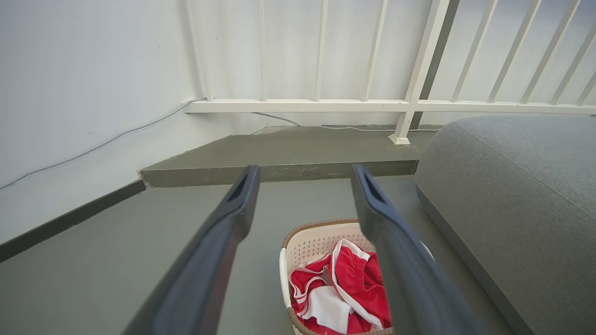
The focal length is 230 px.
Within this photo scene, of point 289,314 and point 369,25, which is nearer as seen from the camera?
point 289,314

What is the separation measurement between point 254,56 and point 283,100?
25.0 cm

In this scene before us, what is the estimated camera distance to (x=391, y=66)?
107.0cm

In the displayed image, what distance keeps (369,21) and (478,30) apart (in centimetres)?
40.9

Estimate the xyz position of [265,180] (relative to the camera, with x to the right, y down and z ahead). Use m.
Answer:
(-0.115, 0.078, 0.845)

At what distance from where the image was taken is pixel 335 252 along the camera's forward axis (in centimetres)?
51.7

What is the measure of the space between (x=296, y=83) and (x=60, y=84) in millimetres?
805

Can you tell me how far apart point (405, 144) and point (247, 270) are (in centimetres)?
82.1

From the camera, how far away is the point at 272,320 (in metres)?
0.474

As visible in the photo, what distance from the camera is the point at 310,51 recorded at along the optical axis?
98.9 centimetres

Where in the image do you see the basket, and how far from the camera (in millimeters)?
(321, 237), 537 millimeters

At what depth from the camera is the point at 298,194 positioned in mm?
801

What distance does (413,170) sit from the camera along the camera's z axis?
0.923 m

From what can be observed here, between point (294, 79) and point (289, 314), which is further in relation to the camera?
point (294, 79)

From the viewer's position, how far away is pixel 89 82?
0.563m

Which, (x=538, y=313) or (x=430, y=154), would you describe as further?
(x=430, y=154)

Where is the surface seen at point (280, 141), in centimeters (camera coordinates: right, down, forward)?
(-6.9, -7.8, 97.5)

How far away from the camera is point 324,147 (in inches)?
37.54
